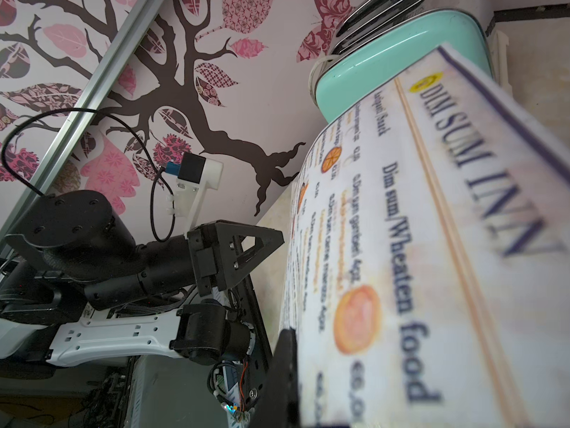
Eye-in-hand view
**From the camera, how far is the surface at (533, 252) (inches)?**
approx. 1.8 inches

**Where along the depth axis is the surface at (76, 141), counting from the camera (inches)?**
approx. 19.5 inches

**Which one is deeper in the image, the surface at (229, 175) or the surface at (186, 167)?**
the surface at (229, 175)

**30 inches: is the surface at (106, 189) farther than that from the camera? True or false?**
false

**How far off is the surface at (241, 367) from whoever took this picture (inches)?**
approx. 18.8 inches

